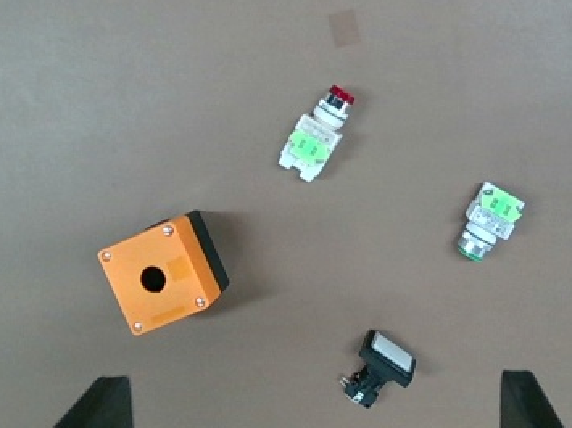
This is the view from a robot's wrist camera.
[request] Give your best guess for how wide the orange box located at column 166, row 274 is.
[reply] 9.0 centimetres
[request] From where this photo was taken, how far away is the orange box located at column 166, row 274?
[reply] 50.5 centimetres
